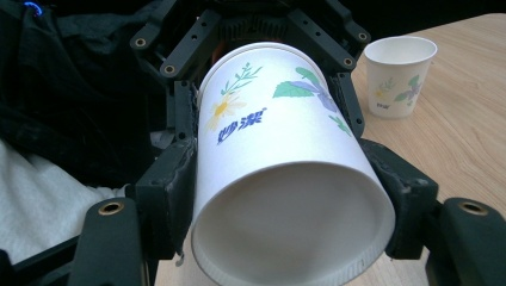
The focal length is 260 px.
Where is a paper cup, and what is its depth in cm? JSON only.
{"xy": [292, 225], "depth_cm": 7.0}
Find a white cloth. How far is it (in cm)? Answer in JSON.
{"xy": [47, 200], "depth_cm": 25.9}
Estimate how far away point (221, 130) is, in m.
0.075
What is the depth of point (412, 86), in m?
0.289
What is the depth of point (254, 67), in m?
0.090
